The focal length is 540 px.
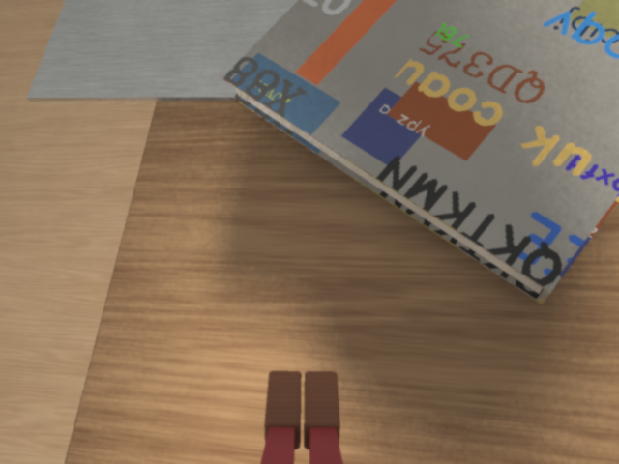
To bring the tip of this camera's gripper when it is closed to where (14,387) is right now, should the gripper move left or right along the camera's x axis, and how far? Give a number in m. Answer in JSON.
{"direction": "left", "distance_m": 0.606}

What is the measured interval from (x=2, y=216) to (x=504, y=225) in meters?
1.381

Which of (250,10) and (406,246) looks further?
(250,10)

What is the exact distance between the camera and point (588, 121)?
17.4cm

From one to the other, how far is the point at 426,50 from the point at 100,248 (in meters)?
1.131

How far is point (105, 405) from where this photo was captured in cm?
18.6

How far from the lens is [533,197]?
16.8cm

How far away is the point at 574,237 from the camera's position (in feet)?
0.526

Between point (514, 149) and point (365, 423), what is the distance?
100 mm

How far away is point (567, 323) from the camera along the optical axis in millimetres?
167

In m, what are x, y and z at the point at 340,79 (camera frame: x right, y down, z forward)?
(0.012, -0.056, 0.200)

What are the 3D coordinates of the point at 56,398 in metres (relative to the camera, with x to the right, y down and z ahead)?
(-0.508, 0.335, 1.084)

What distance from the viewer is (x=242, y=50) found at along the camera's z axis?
0.234 metres

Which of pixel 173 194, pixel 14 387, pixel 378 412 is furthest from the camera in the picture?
pixel 14 387

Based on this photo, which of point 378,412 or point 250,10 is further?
point 250,10

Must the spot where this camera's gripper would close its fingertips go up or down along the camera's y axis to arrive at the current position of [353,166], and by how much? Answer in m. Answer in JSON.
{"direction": "up", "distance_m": 0.060}

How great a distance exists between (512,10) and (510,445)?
5.87 inches

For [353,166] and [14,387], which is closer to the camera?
[353,166]

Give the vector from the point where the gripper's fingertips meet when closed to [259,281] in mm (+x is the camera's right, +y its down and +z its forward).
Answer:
(-16, -19, 63)

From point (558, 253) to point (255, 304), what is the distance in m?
0.099

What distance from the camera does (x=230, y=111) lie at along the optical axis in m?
0.225

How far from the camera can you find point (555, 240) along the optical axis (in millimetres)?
161

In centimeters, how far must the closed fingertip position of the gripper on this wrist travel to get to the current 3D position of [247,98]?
12.9

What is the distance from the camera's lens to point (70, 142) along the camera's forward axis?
134.1 cm

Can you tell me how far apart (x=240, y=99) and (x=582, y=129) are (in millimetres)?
128

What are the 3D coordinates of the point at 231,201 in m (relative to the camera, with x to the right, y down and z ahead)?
(-0.030, -0.012, 0.208)

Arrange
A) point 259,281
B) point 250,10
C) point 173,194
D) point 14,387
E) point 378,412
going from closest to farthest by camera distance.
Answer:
1. point 378,412
2. point 259,281
3. point 173,194
4. point 250,10
5. point 14,387
